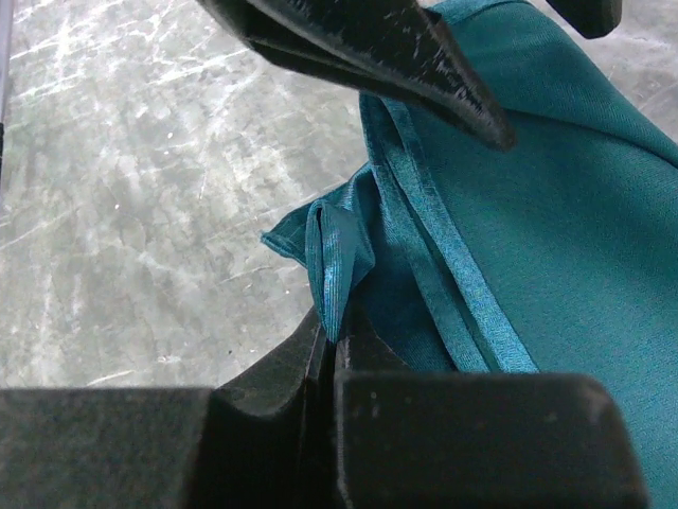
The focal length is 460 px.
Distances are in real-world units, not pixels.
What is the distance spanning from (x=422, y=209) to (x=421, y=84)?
55 millimetres

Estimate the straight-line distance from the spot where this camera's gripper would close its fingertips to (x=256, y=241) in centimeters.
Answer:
5.6

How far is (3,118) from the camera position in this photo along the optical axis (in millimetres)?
319

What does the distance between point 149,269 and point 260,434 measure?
0.576ft

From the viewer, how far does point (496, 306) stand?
0.413 ft

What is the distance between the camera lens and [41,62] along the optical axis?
0.331 metres

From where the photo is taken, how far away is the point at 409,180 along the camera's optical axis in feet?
0.490

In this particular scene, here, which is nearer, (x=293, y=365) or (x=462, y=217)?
(x=293, y=365)

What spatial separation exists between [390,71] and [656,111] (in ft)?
0.363

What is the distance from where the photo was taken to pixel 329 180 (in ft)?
0.609

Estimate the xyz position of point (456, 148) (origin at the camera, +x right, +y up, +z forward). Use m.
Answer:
(0.039, 0.035, 0.151)

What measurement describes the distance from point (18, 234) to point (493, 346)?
25.4 cm

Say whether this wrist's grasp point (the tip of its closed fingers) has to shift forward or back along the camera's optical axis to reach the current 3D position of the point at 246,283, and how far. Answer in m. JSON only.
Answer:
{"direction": "forward", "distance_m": 0.032}

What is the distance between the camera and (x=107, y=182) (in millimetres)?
242

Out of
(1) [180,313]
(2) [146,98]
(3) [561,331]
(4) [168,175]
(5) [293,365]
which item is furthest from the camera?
(2) [146,98]

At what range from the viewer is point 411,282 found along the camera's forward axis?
143 mm

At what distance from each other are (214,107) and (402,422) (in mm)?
230

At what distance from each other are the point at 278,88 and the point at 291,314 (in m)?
0.116

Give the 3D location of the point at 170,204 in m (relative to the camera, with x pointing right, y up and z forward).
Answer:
(-0.078, 0.023, 0.217)

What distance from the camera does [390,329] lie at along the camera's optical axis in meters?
0.140

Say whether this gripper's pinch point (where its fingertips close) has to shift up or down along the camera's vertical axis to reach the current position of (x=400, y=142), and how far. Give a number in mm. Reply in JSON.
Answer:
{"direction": "up", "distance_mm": 56}

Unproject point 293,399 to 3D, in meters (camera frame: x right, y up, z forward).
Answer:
(-0.007, -0.021, 0.068)

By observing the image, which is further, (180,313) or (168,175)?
(168,175)

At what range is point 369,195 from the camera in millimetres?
157

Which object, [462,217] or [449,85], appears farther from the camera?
[462,217]

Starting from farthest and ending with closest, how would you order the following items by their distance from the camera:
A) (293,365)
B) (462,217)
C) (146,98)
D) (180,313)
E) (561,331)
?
(146,98)
(180,313)
(462,217)
(561,331)
(293,365)

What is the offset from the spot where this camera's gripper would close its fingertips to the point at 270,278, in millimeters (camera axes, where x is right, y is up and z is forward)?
(-27, 9, 28)
